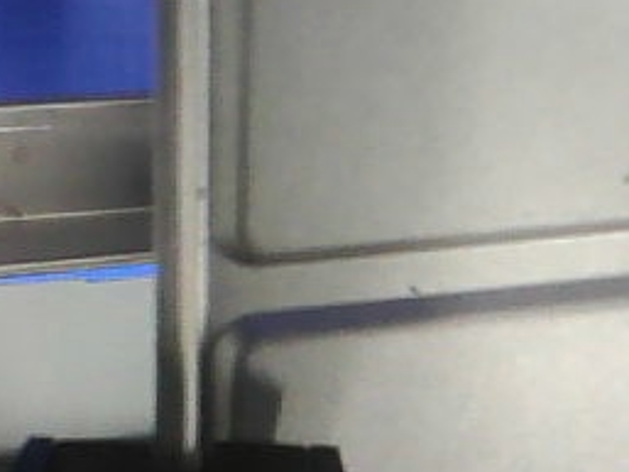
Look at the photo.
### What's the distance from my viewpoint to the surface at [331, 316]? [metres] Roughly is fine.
0.14

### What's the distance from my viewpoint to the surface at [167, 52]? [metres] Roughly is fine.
0.12

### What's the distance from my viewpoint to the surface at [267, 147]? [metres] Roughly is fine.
0.13

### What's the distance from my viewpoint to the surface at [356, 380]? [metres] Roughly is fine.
0.14

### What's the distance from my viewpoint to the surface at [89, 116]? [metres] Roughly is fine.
0.30

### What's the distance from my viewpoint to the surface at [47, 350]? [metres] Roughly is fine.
1.05

